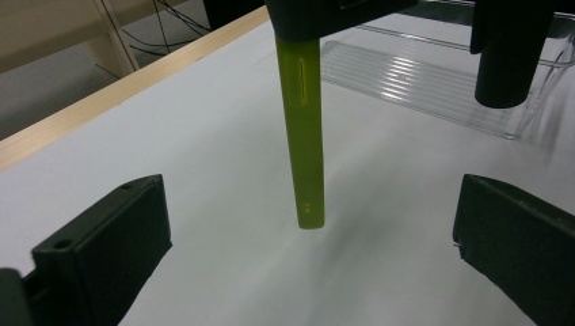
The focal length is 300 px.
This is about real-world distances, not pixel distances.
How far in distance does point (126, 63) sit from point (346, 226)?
69.34 inches

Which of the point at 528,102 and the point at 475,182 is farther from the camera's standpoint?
the point at 528,102

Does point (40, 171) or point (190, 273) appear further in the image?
point (40, 171)

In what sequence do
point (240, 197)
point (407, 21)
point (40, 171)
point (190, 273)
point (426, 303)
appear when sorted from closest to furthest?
point (426, 303)
point (190, 273)
point (240, 197)
point (40, 171)
point (407, 21)

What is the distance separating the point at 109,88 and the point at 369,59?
0.365 m

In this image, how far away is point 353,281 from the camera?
19.3 cm

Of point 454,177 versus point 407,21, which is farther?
point 407,21

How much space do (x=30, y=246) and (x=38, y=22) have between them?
4.850 feet

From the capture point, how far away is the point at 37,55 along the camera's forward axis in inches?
50.46

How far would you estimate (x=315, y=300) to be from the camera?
186mm

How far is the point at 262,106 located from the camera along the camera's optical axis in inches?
13.18

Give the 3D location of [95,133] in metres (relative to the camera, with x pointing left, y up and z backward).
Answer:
(0.206, 0.032, -0.313)

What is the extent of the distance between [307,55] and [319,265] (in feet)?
0.492

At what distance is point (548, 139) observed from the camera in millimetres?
272

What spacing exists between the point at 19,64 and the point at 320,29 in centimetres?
169.4

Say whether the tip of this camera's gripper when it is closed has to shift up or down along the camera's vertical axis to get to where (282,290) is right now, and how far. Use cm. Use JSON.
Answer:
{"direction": "down", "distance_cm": 7.5}

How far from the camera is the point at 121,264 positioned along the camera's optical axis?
0.066 meters

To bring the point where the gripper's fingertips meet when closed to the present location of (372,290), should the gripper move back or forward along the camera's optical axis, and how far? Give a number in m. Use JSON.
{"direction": "forward", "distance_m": 0.075}

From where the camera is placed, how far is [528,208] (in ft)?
0.226

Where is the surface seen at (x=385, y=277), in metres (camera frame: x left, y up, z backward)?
(-0.065, -0.075, -0.193)

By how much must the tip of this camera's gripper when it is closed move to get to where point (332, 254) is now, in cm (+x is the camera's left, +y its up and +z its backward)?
(-2.2, -5.7, -9.3)

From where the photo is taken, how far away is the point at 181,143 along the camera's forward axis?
0.975 feet

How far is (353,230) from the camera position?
0.720 ft

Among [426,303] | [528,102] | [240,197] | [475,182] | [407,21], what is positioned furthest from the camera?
[407,21]

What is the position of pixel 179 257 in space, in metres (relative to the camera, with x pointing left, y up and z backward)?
(0.077, -0.067, -0.210)

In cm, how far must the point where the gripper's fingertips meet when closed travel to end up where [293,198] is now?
13.0

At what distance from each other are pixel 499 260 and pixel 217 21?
5.315 feet
